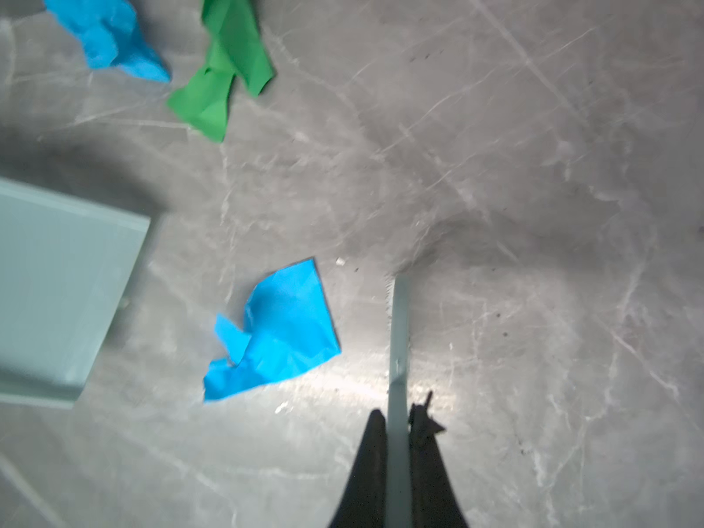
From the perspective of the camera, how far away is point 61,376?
0.24 meters

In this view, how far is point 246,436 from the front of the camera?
0.24 meters

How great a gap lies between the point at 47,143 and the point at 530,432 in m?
0.42

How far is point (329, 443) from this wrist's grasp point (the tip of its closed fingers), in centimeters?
15.9

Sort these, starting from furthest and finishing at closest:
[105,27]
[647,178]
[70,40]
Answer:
[70,40] > [105,27] > [647,178]

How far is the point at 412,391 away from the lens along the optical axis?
21.6cm

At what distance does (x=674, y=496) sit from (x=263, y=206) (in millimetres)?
353

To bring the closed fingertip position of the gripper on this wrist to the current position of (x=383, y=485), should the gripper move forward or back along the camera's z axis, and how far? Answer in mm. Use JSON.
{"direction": "back", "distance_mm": 28}

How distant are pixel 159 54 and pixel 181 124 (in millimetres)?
52

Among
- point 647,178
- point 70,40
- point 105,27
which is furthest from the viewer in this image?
point 70,40

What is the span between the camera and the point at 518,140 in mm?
193

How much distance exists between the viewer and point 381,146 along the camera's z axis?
211 mm

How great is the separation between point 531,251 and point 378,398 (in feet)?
0.49

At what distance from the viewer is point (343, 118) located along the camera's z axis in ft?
0.71

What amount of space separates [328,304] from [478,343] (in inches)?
4.43

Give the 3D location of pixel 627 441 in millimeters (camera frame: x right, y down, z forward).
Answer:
(194, 118, 188)

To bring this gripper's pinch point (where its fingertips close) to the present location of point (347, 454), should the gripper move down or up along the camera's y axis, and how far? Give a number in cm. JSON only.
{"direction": "down", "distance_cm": 8.6}

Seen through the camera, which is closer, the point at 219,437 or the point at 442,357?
the point at 442,357

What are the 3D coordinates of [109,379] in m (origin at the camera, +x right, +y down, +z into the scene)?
(-0.187, 0.084, 0.263)

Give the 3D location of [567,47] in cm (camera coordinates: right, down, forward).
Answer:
(14.9, -14.1, 18.3)

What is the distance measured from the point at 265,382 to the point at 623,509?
27.1 cm

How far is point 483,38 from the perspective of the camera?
0.19 m

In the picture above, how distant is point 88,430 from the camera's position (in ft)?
0.88

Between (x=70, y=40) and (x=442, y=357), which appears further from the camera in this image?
(x=70, y=40)

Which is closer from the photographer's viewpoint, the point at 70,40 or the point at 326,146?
the point at 326,146

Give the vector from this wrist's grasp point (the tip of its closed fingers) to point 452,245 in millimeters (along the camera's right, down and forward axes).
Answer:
(62, -60, 110)

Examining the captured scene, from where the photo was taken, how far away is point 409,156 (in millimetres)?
208
